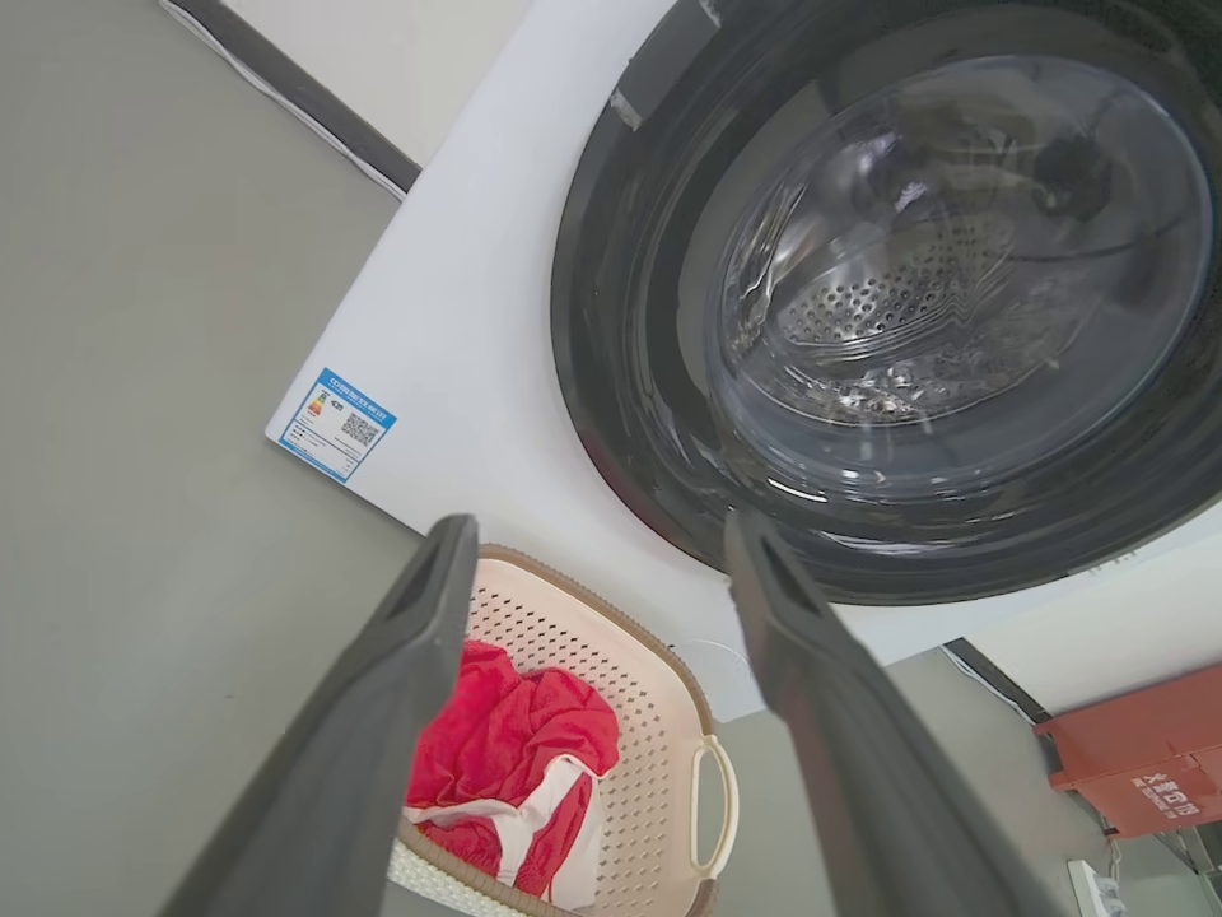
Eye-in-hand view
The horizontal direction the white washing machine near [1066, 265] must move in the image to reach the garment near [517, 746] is left.
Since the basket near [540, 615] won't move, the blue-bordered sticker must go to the right in the image to meet it.
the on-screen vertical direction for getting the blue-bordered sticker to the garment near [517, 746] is down
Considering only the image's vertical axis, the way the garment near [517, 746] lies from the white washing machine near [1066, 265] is down.
